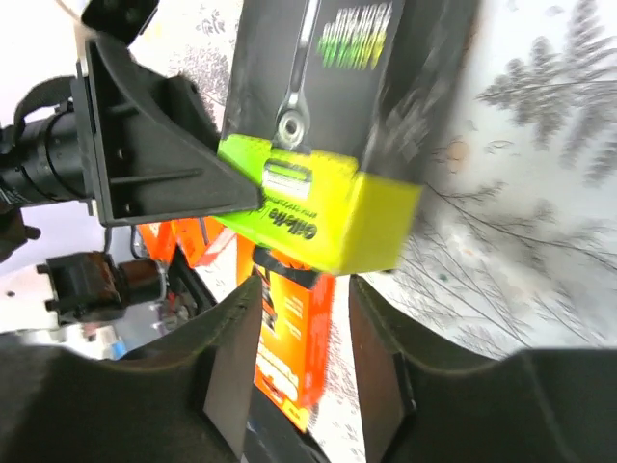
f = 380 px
Measured from the camera, the spot at x=73, y=228 is 29.5in away.
Measured from the camera, the spot at x=177, y=37 is 16.5in away.
Measured from the camera, the spot at x=214, y=332 is 3.5in away.
Measured from the camera, the spot at x=482, y=194 is 7.5in away.
Measured from the camera, the spot at x=188, y=359 is 2.7in away.
Measured from the camera, the spot at x=402, y=423 is 2.4in away.
The straight-line distance between the spot at x=462, y=265 and the spot at x=188, y=359 is 6.8in.
Measured from the camera, the spot at x=462, y=265 is 8.0in away.
